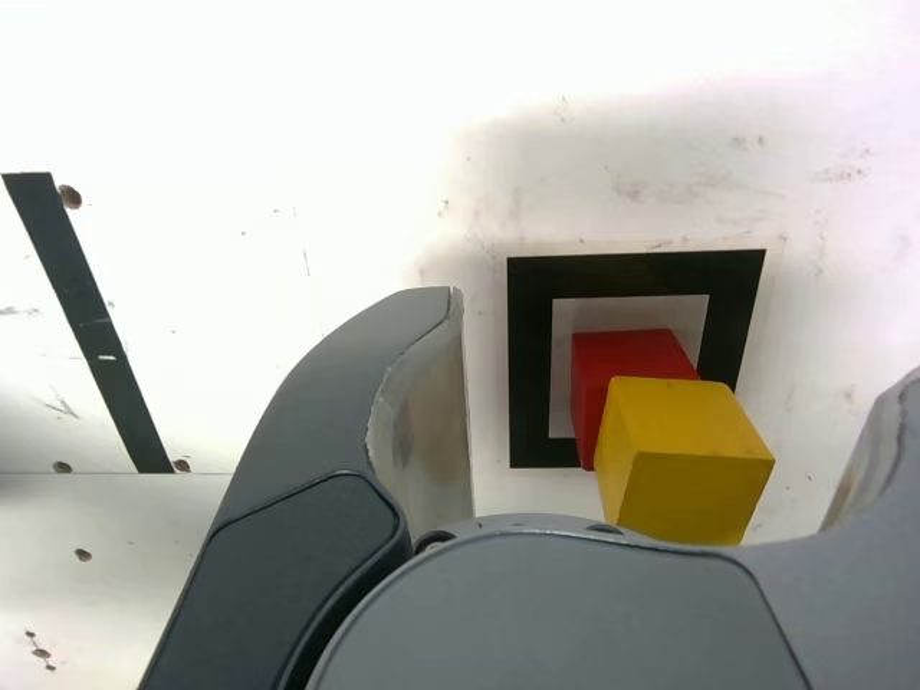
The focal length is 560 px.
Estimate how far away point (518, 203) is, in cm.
20.6
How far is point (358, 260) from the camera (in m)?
0.22
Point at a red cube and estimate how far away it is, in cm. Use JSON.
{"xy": [626, 360], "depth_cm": 21.1}
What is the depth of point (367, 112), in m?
0.19
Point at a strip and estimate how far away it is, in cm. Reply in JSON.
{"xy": [86, 332], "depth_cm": 24.5}
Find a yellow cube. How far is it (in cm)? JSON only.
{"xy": [683, 453], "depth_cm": 16.2}
